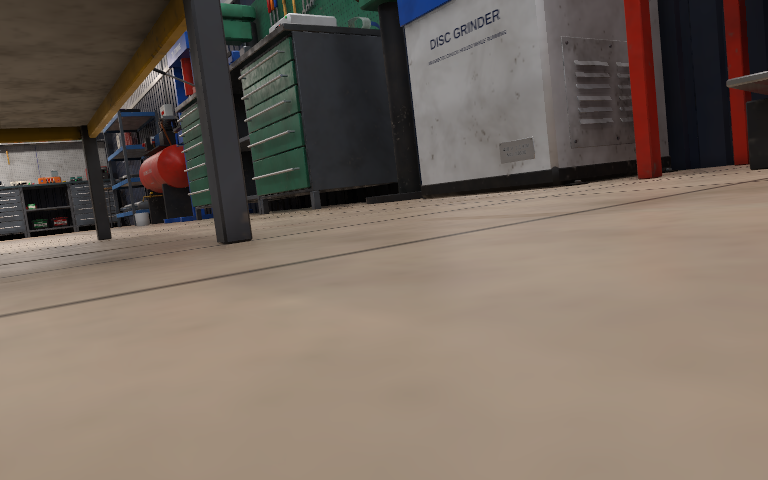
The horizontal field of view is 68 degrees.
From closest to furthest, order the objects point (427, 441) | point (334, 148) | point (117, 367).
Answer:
point (427, 441), point (117, 367), point (334, 148)

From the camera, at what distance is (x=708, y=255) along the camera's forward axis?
8.61 inches

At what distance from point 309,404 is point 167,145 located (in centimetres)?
615.9

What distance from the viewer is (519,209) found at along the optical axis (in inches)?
27.07

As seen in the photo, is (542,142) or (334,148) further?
(334,148)

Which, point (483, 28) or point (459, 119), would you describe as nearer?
point (483, 28)

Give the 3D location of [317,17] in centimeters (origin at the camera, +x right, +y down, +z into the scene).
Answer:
(-33.8, -113.1, 288.8)

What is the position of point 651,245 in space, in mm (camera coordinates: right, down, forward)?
(124, 3, 262)

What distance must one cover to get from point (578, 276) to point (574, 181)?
1436mm

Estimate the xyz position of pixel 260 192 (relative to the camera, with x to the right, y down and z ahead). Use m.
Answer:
(-0.704, -0.271, 3.237)

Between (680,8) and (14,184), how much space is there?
10589 millimetres

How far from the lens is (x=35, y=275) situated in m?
0.538

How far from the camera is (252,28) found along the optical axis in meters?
4.327

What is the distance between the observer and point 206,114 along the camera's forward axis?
66.2 cm

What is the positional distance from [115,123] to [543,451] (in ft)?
29.009

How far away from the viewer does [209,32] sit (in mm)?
661

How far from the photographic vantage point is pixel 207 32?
0.659 metres

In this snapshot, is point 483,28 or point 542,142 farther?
point 483,28

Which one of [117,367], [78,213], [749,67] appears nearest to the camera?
[117,367]

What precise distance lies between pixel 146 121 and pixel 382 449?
8784mm

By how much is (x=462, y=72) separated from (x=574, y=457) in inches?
69.88

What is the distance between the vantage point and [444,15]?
178.2 cm

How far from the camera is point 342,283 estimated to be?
0.258m
